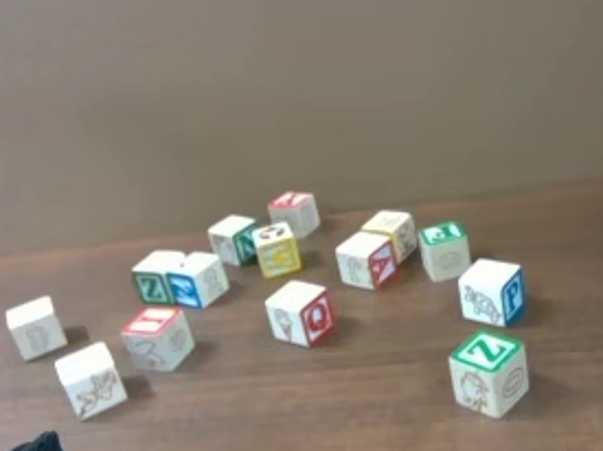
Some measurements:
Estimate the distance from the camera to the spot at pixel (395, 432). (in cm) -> 37.6 cm
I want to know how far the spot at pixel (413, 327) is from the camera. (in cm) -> 45.9 cm
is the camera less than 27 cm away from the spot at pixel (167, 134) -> No
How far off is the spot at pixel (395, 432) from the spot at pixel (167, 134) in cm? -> 37.7 cm
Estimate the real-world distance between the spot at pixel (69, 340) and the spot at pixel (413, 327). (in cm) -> 26.1 cm
